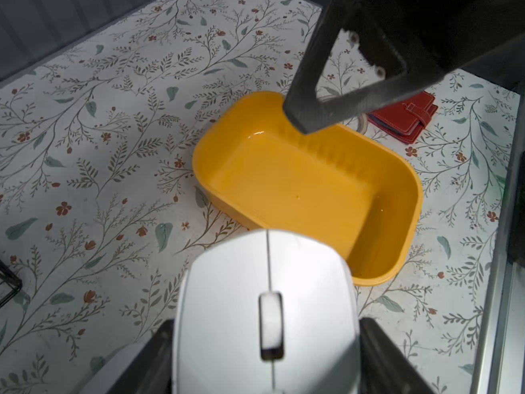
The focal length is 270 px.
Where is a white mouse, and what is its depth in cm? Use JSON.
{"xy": [267, 336], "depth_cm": 7.4}
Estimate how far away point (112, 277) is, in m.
0.289
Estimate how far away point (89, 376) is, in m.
0.246
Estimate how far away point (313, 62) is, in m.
0.115
